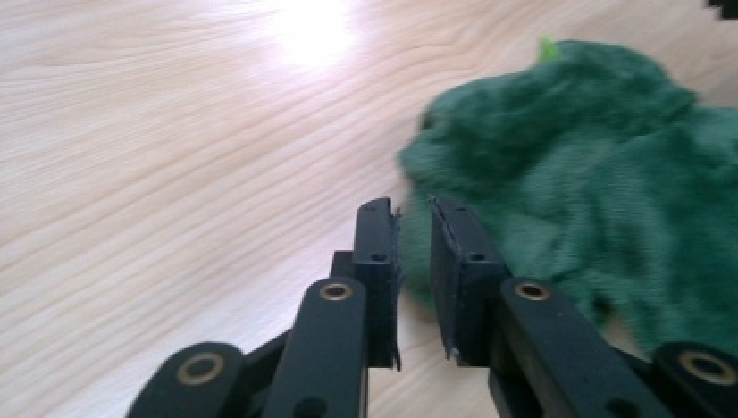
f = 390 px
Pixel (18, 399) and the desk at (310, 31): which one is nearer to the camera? pixel (18, 399)
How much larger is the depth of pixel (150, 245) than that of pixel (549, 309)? 10.9 centimeters
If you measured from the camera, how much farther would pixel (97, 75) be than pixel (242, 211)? 3.3 centimeters
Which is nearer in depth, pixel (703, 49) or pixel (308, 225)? pixel (308, 225)
